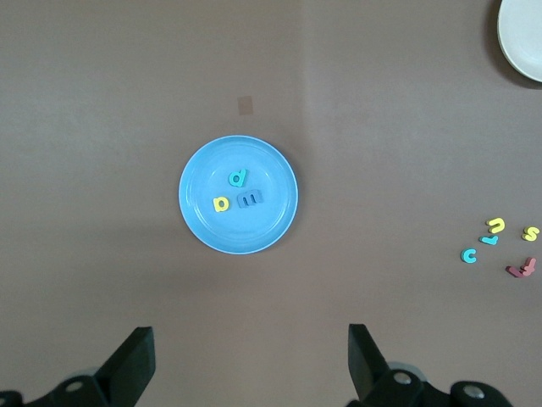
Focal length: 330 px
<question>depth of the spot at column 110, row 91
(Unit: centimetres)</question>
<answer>55.4 centimetres.</answer>
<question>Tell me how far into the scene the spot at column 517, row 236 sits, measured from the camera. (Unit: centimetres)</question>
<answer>56.5 centimetres.</answer>
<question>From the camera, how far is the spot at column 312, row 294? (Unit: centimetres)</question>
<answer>58.7 centimetres.</answer>
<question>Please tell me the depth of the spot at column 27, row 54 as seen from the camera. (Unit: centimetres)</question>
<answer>55.0 centimetres.</answer>
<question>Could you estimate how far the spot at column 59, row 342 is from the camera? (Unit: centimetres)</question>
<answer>61.2 centimetres.</answer>
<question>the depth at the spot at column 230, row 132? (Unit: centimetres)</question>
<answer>55.6 centimetres.</answer>
